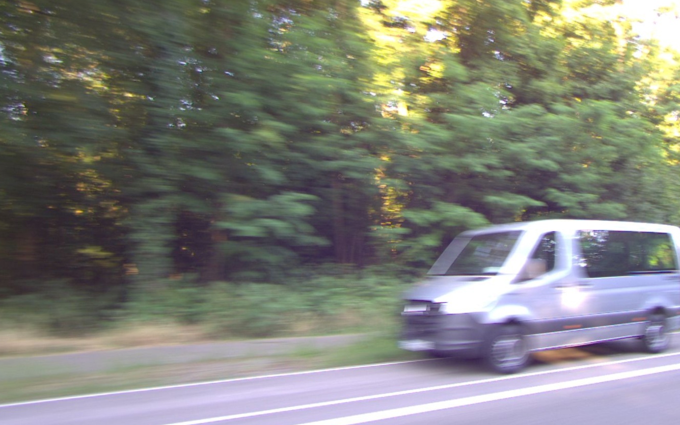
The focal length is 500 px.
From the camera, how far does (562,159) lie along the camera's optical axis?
59.0 feet

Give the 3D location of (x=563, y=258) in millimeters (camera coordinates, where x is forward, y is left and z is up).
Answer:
(7654, -3552, -684)

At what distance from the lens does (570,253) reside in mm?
7817

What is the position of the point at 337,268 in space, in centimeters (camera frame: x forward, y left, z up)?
(1603, 6, -171)

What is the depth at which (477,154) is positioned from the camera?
15533 mm

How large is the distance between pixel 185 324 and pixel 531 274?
7.57m

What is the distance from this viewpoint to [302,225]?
13.6 m

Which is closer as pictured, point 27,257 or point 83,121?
point 83,121

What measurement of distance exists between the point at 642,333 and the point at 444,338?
4.26 meters

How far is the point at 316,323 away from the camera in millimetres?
11989

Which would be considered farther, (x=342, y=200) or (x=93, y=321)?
(x=342, y=200)

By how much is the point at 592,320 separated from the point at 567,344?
1.58 meters

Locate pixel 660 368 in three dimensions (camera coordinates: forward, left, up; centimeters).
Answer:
(679, -469, -217)

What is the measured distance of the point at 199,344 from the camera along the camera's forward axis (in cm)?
1021

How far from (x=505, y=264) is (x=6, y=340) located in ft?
29.1

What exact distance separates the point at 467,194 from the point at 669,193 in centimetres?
759

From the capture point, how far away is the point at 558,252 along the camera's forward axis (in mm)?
7714

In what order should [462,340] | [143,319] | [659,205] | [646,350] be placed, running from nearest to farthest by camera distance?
[462,340]
[646,350]
[143,319]
[659,205]

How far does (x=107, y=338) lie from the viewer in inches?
401

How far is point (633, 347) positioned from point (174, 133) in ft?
35.2

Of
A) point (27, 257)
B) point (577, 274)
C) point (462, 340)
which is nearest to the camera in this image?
point (462, 340)

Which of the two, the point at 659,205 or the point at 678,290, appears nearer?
the point at 678,290

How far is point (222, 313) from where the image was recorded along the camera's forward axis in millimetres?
11387
